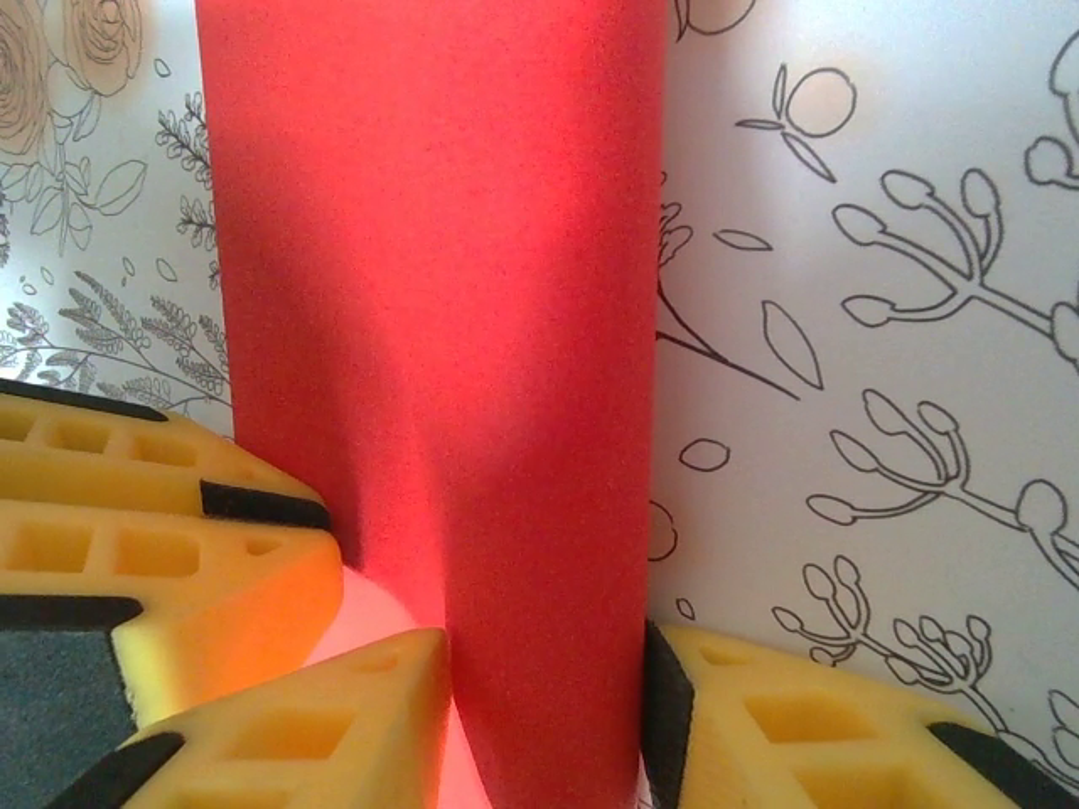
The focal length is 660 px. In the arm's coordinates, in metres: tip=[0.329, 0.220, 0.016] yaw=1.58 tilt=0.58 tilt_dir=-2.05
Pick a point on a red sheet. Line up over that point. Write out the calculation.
Red sheet: pixel (435, 169)
Going straight down, the gripper lands at: (552, 654)
Error right in the image: about -0.015 m
Error up in the image: about 0.067 m
Image right, in the arm's axes = (cos(yaw), sin(yaw)) = (cos(1.58), sin(1.58)) = (-0.009, 1.000)
Image up, in the arm's axes = (-sin(yaw), cos(yaw)) = (-1.000, -0.009)
Move = error right * image right + error up * image up = -0.015 * (-0.009, 1.000) + 0.067 * (-1.000, -0.009) = (-0.067, -0.016) m
New position = tip + move = (0.329, 0.220) + (-0.067, -0.016) = (0.262, 0.204) m
Distance to move = sqrt((-0.067)^2 + (-0.016)^2) = 0.069 m
Already lined up (within 0.02 m)? 0.069 >= 0.02, so no
